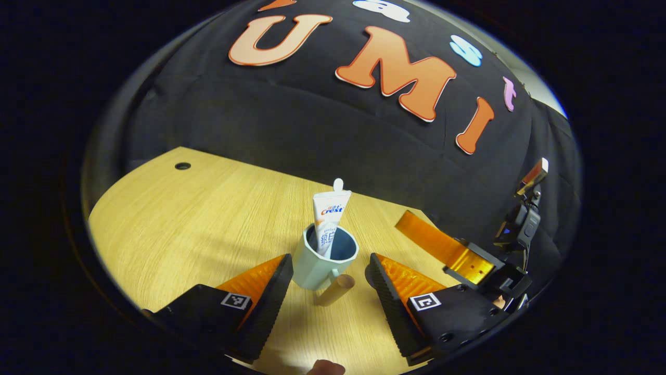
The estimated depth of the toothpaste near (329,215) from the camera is 195 mm.
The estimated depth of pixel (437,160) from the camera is 553 mm.
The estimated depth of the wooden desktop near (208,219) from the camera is 262 mm.
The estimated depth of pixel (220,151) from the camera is 480 mm.
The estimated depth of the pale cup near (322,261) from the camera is 187 mm.
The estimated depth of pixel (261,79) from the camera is 360 mm.
